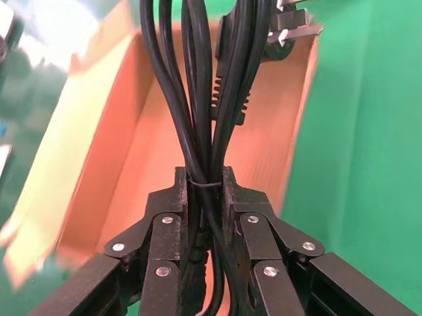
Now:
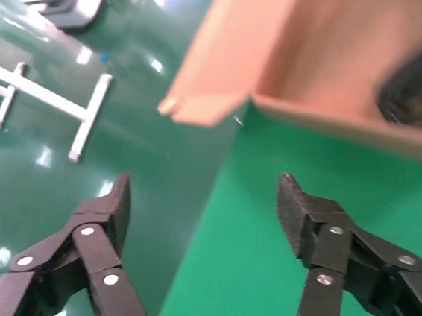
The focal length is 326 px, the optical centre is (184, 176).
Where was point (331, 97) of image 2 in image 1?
hidden
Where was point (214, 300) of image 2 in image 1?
out of view
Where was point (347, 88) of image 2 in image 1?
hidden
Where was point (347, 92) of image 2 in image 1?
hidden
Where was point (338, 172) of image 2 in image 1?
hidden
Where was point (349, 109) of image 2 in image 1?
hidden
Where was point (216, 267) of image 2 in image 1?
out of view
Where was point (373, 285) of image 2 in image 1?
on the gripper
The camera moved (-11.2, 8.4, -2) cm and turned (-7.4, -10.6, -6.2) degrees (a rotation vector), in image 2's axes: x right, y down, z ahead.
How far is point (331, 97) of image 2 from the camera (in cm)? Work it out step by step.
Same point in image 1: hidden, so can't triangulate
Depth ≈ 34.2 cm
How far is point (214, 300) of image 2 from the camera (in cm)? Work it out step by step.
Same point in image 1: out of view, so can't triangulate
Depth ≈ 36.9 cm
